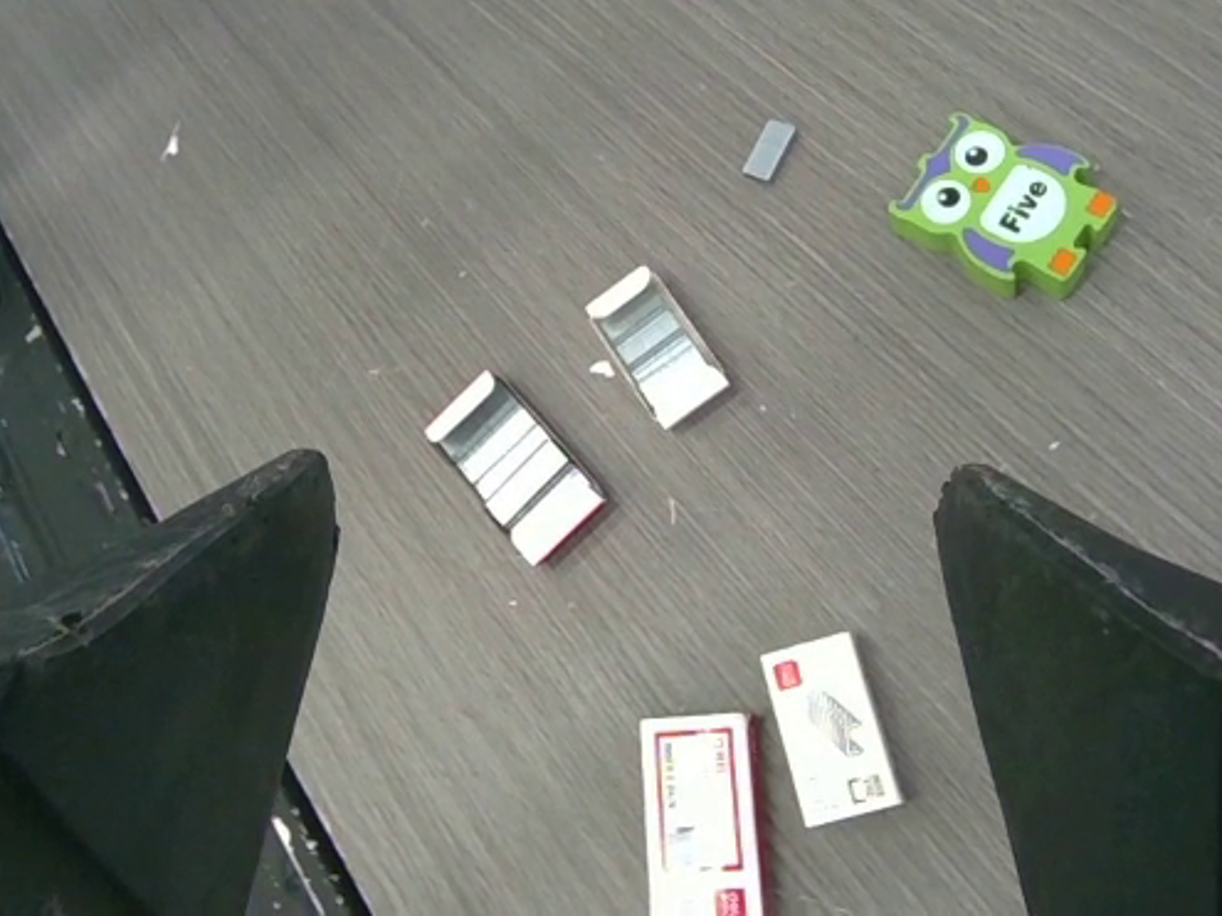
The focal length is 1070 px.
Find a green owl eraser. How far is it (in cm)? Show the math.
Location: (1005, 211)
Edge pixels: (926, 155), (1090, 256)
Apparent size = sqrt((1090 - 926)^2 + (256 - 155)^2) = 193 px
Physical size ≈ 6.9 cm
Depth = focal length * physical size / apparent size = 1070 * 6.9 / 193 = 38.3 cm
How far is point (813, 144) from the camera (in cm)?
43.2
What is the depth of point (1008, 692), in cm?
11.5
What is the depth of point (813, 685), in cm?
34.5
